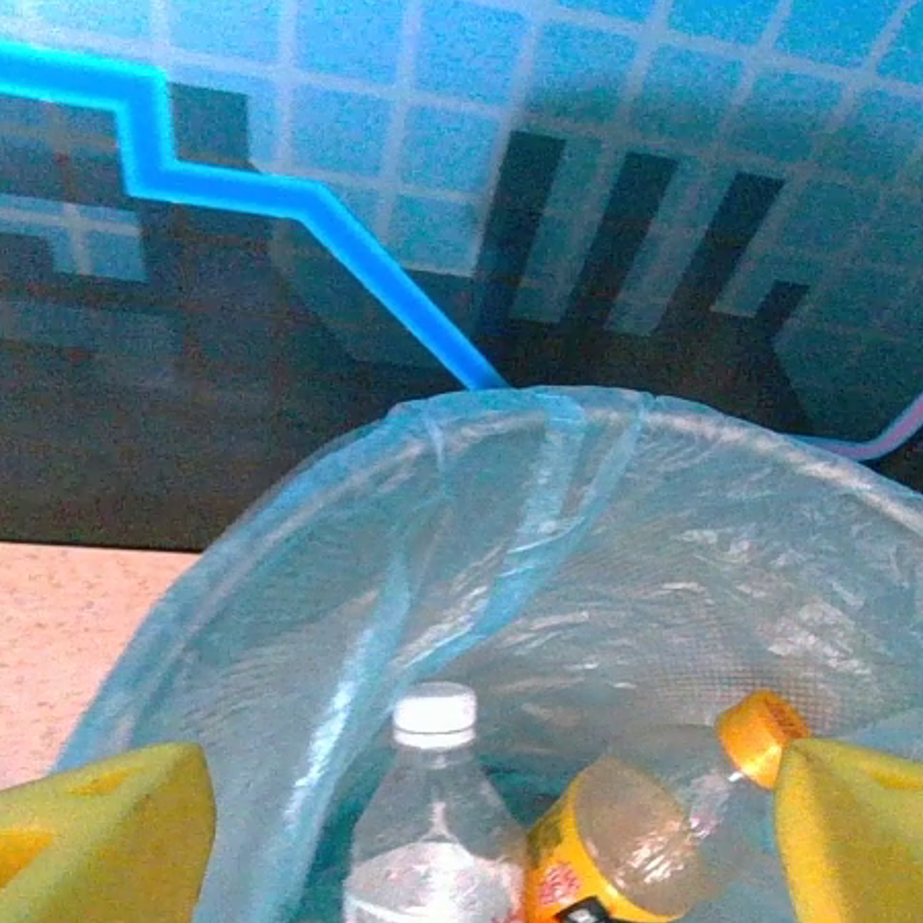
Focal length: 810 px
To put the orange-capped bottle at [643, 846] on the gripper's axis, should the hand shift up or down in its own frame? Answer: down
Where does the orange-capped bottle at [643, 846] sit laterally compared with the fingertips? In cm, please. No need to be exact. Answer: right: 5 cm
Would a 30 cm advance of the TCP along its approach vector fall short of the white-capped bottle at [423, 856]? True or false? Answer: false
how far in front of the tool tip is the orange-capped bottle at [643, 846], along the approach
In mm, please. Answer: 125 mm
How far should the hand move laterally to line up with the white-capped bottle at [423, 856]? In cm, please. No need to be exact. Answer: left: 2 cm
